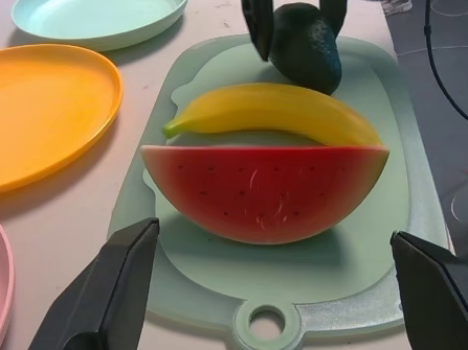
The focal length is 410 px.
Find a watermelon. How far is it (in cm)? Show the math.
Pixel: (248, 194)
Edges: (164, 195), (365, 195)
Size in pixels = 365 − 164 = 201 px
True size ≈ 10.9 cm
Distance from the camera = focal length × true size / size in pixels = 410 × 10.9 / 201 = 22.2 cm
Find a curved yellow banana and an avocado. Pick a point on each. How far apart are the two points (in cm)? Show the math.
Curved yellow banana: pixel (279, 107), depth ≈ 31.7 cm
Avocado: pixel (305, 53), depth ≈ 33.8 cm
Gap across the image ≈ 5.5 cm
Depth gap = 33.8 − 31.7 = 2.1 cm
Total distance = √(gap across the image² + depth gap²) = √(5.5² + 2.1²) = 5.9 cm
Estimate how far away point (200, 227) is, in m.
0.245
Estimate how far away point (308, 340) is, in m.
0.212
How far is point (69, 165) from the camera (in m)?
0.314
